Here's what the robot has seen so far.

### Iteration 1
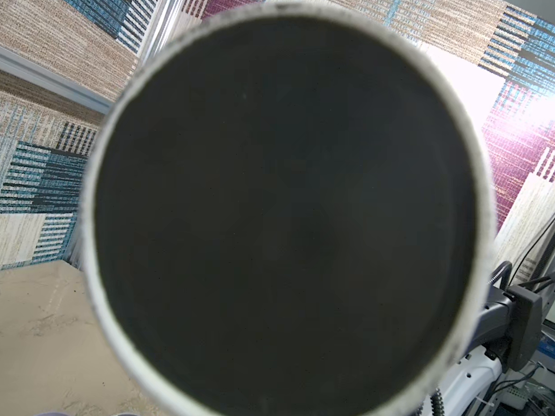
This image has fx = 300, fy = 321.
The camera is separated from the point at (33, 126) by 61.4 centimetres.
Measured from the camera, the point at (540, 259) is 63.1 centimetres away.

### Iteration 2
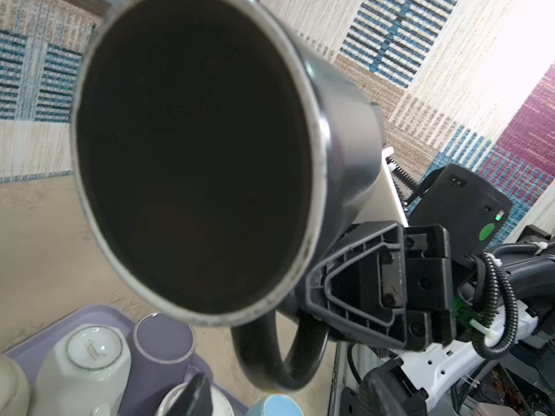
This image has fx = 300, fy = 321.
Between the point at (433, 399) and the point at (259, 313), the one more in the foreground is the point at (259, 313).

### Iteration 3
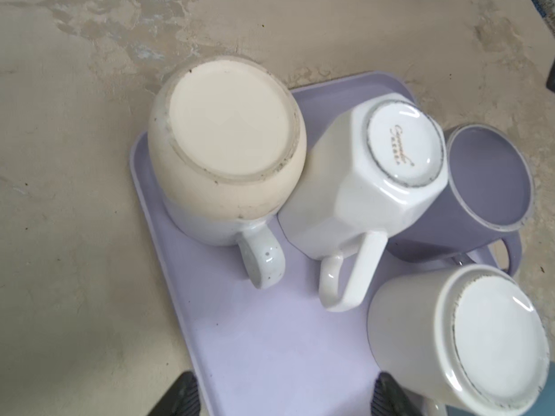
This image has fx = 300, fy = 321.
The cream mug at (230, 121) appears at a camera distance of 15.4 centimetres.

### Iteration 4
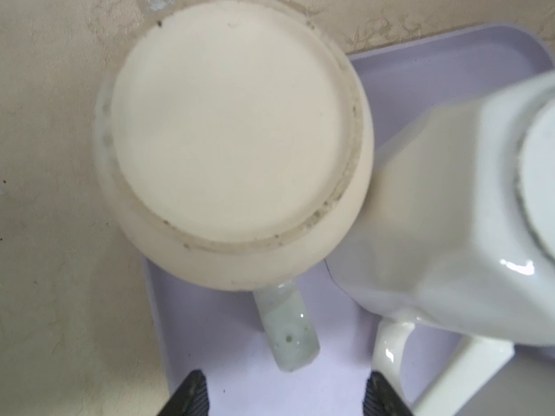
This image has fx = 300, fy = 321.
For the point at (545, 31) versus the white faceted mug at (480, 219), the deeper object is the point at (545, 31).
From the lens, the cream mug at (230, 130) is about 8.0 centimetres away.
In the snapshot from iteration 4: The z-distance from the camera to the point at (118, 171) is 7.6 centimetres.

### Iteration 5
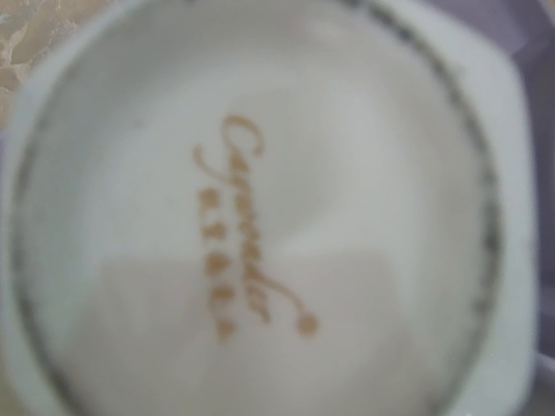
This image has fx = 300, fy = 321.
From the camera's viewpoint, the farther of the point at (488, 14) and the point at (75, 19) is the point at (75, 19).
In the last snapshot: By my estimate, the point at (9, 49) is 16.8 centimetres from the camera.
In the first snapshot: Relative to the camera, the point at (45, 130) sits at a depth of 64.0 centimetres.
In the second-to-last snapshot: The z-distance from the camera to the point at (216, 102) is 8.1 centimetres.
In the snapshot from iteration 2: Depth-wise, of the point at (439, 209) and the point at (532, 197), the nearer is the point at (439, 209).
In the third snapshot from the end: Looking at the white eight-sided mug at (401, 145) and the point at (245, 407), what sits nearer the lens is the white eight-sided mug at (401, 145).
